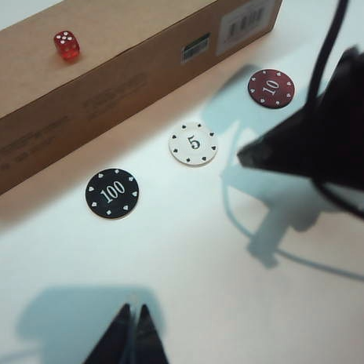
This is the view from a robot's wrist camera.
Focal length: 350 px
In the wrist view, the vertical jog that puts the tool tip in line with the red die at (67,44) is 4.4 cm up.
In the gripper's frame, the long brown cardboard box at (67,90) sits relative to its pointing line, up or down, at 1.9 cm up.
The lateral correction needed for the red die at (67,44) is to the left.
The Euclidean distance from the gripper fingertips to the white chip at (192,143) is 19.5 cm.
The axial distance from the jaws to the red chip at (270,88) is 23.5 cm.
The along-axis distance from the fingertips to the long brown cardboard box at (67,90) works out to 15.4 cm.
